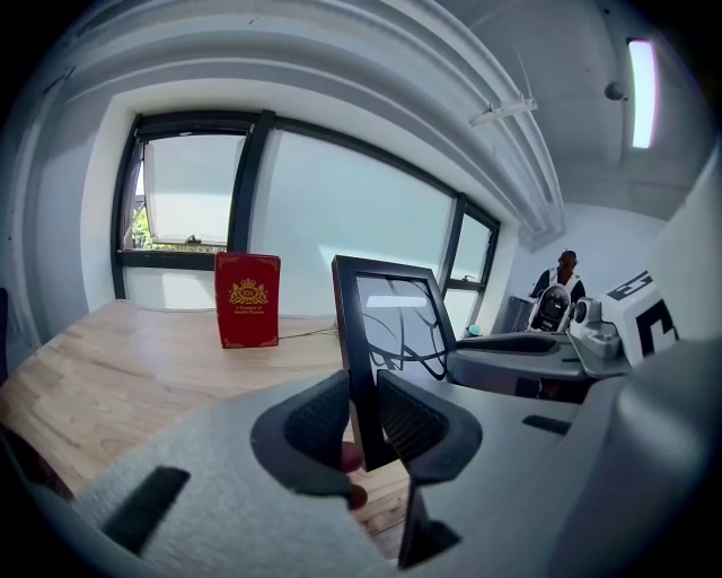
Report the point-to-point distance between the point at (390, 171) and the point at (399, 308).
A) 132.3 centimetres
B) 234.3 centimetres
C) 74.7 centimetres
A
closer one? the point at (269, 149) / the point at (266, 256)
A) the point at (269, 149)
B) the point at (266, 256)
B
Which one is less deep in the scene, the point at (235, 230) or the point at (390, 171)?
A) the point at (390, 171)
B) the point at (235, 230)
B
Tell me how far into the scene the point at (399, 308) sits, measured from the camera.
A) 29.1 centimetres
B) 14.1 centimetres
B
is the point at (413, 228) further away than 55 centimetres from cam
A) No
B) Yes
B
Depth reading at the point at (226, 274)?
A) 174.3 centimetres
B) 36.5 centimetres
C) 79.8 centimetres
D) 380.9 centimetres
B
